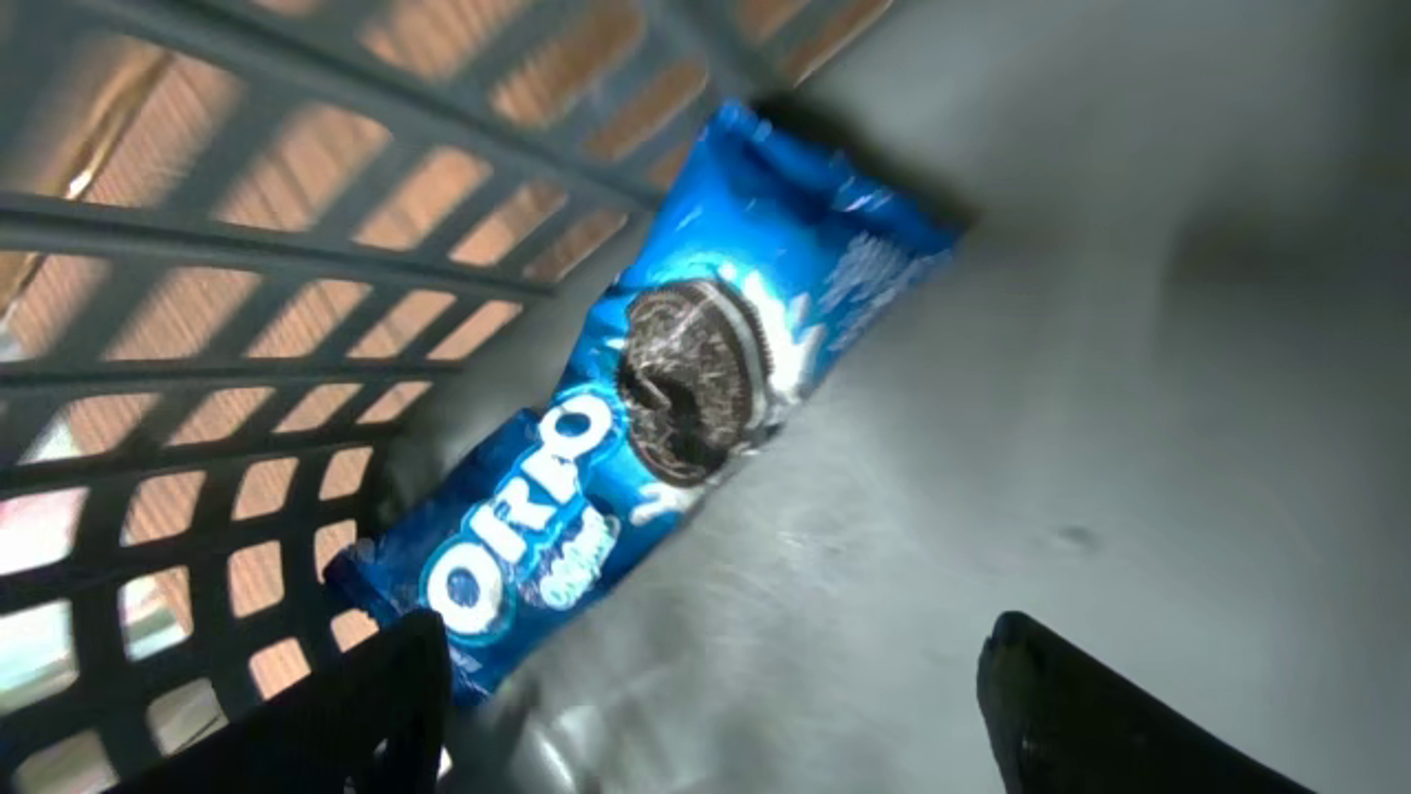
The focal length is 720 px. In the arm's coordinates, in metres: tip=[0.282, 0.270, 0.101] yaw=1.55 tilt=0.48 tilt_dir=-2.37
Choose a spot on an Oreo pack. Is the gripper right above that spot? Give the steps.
Oreo pack: pixel (790, 245)
Going straight down, the gripper lands at: (830, 498)
Error right in the image ≈ -0.002 m
Error up in the image ≈ 0.058 m
Image right, in the arm's axes = (cos(yaw), sin(yaw)) = (cos(1.55), sin(1.55)) = (0.021, 1.000)
Image up, in the arm's axes = (-sin(yaw), cos(yaw)) = (-1.000, 0.021)
Move = error right * image right + error up * image up = -0.002 * (0.021, 1.000) + 0.058 * (-1.000, 0.021) = (-0.058, -0.001) m
New position = tip + move = (0.282, 0.270) + (-0.058, -0.001) = (0.224, 0.269) m
Length of the move = sqrt((-0.058)^2 + (-0.001)^2) = 0.058 m
Lined up (within 0.02 m)? 0.058 >= 0.02, so no
